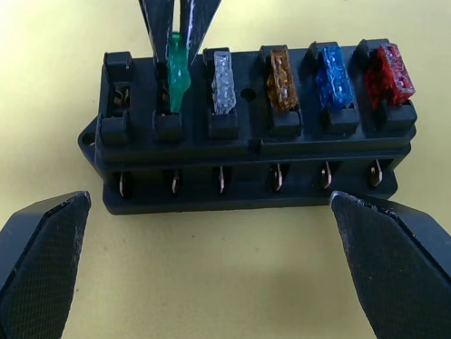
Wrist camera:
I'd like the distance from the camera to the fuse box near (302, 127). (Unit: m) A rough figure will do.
0.10 metres.
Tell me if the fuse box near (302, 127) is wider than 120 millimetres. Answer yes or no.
No.
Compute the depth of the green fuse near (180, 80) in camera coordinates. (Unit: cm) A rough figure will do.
9 centimetres.
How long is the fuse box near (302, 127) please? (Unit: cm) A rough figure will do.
10 centimetres.
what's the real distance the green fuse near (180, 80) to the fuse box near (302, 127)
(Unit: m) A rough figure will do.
0.04 metres.
